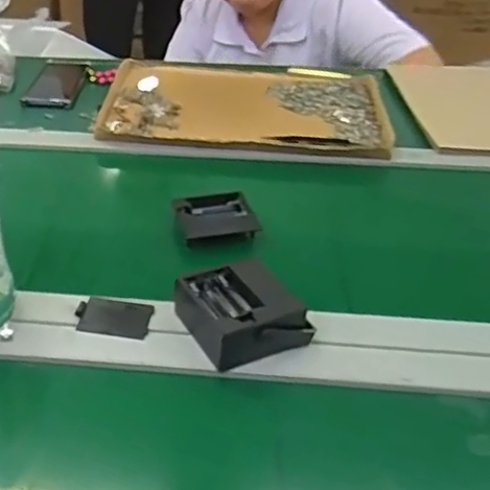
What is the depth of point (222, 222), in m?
0.740
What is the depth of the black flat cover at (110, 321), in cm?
61.0
